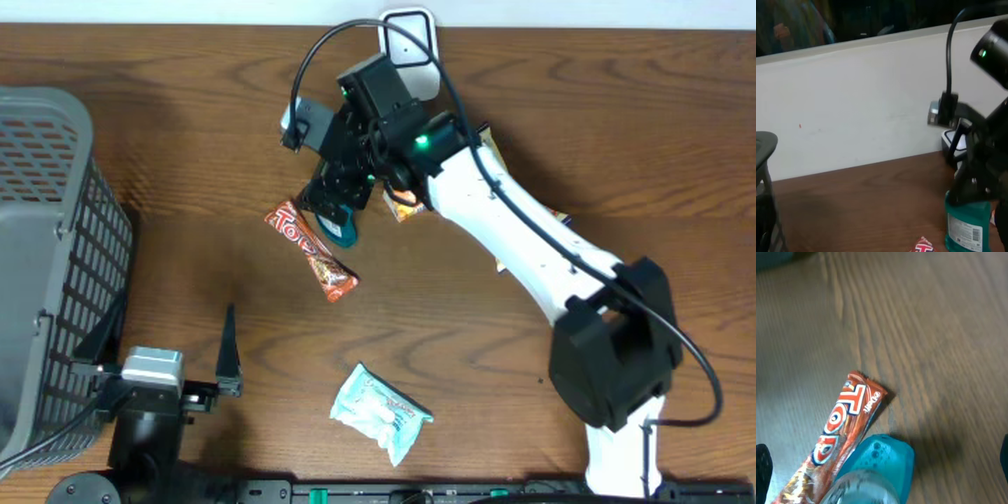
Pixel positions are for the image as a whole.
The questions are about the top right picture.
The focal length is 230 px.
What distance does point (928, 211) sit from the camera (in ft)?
1.663

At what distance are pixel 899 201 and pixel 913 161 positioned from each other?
177 millimetres

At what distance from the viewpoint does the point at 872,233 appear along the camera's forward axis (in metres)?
0.474

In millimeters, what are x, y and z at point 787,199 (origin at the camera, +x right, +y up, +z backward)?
(-259, -201, -623)

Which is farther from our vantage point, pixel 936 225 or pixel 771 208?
pixel 936 225

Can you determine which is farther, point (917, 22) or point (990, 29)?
point (917, 22)

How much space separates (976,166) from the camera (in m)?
0.263

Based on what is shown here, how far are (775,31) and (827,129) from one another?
1.063 ft

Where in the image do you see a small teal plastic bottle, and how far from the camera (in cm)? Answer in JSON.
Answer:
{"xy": [964, 227], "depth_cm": 34.3}

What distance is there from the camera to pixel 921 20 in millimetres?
658

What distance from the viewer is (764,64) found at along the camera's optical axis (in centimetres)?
59.5

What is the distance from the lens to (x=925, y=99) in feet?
2.191

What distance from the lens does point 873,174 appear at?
67.0 cm

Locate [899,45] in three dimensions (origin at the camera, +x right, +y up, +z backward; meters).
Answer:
(0.046, 0.214, -0.606)

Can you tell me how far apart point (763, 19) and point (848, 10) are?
243 millimetres

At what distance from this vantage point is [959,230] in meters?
0.351

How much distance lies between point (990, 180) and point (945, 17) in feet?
1.812
